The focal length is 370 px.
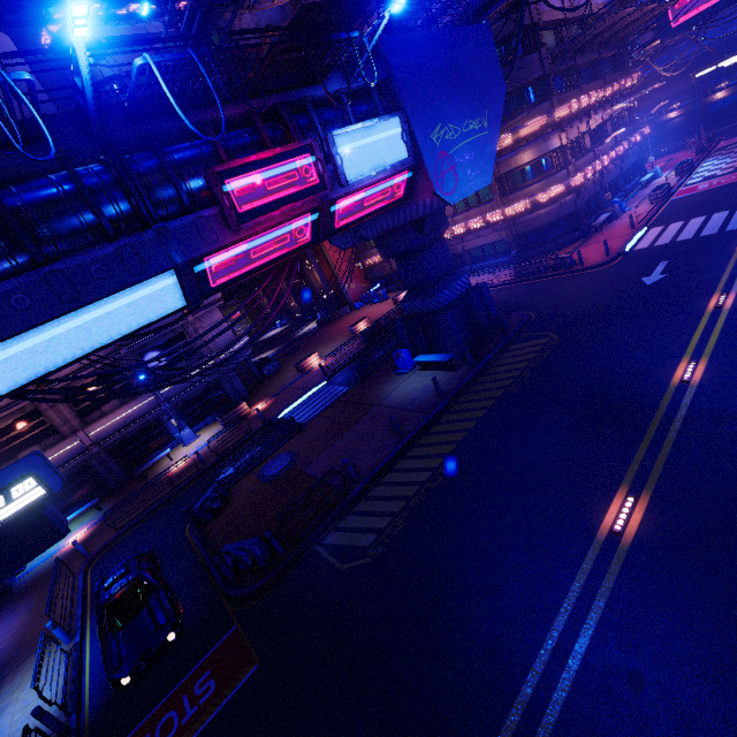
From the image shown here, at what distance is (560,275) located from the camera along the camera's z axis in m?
24.6

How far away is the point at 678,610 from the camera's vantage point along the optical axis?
6.77 meters

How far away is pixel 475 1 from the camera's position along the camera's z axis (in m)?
17.6

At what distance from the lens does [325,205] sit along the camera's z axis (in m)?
12.1

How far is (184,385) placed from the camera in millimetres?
27516

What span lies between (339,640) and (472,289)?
17245 mm

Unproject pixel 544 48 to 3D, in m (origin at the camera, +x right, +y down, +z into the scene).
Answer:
(11.81, -21.49, 24.78)

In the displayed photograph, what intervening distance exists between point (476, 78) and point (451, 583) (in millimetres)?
19330

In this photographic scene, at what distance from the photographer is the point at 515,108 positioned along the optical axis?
2622cm

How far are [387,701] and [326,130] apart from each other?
15405mm

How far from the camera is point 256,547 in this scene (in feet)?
40.1

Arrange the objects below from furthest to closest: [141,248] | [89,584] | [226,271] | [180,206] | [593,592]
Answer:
[89,584]
[226,271]
[180,206]
[141,248]
[593,592]

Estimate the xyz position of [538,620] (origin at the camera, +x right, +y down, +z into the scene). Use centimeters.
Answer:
(351, 521, 762)

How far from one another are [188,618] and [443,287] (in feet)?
57.2

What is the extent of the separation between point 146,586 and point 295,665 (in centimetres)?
628

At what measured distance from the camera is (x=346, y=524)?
12.7 meters

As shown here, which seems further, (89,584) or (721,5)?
(721,5)

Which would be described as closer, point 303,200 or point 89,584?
point 303,200

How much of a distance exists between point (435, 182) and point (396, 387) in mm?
10096

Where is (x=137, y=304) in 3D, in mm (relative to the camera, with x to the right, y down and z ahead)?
(-5869, -1625, 9367)

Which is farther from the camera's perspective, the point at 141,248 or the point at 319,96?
the point at 319,96

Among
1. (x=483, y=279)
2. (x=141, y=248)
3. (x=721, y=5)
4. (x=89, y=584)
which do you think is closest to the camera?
(x=141, y=248)

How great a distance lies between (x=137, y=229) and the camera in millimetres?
9484
